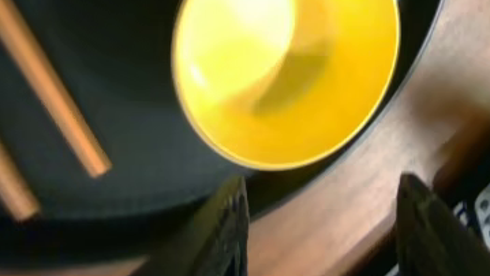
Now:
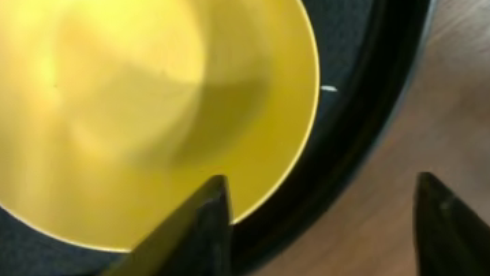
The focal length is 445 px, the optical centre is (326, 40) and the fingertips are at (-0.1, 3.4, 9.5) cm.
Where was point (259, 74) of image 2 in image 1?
[322, 52]
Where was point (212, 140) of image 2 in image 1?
[285, 95]
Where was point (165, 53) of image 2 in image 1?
[269, 26]
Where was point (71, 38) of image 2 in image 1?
[214, 6]
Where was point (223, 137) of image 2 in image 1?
[294, 94]
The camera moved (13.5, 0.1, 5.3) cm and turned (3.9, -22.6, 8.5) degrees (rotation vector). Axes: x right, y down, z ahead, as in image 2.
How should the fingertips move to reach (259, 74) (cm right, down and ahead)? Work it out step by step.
Match in image 1: (322, 52)
Lens distortion: small
Without the rotation = (322, 52) rotated by (-3.9, 22.6, -8.5) degrees = (511, 71)
Disparity in x = 511 − 259 = 252 px
Pixels from centre = 511 − 326 = 185 px
Depth = (focal length × move right − pixels from centre × move ahead) / disparity = (445 × 13.5 − 185 × 5.3) / 252 = (6007.5 − 980.5) / 252 = 5027 / 252 = 19.9 cm
Right of the camera = (x − centre x) × depth / focal length = (259 − 326) × 19.9 / 445 = -3.0 cm
Down from the camera = (y − centre y) × depth / focal length = (74 − 40) × 19.9 / 445 = 1.5 cm
From the fingertips = (right, down, depth) − fingertips = (-3.0, 1.5, 19.9) − (-0.1, 3.4, 9.5) = (-2.9, -1.9, 10.4) cm
Between the fingers? no
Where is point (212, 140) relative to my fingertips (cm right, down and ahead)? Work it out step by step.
Match in image 1: (285, 95)
Lens distortion: small
Without the rotation = (285, 95) rotated by (-3.9, 22.6, -8.5) degrees = (477, 122)
Disparity in x = 477 − 212 = 265 px
Pixels from centre = 477 − 326 = 151 px
Depth = (focal length × move right − pixels from centre × move ahead) / disparity = (445 × 13.5 − 151 × 5.3) / 265 = (6007.5 − 800.3) / 265 = 5207.2 / 265 = 19.6 cm
Right of the camera = (x − centre x) × depth / focal length = (212 − 326) × 19.6 / 445 = -5.0 cm
Down from the camera = (y − centre y) × depth / focal length = (140 − 40) × 19.6 / 445 = 4.4 cm
From the fingertips = (right, down, depth) − fingertips = (-5.0, 4.4, 19.6) − (-0.1, 3.4, 9.5) = (-4.9, 1.0, 10.1) cm
Between the fingers? no
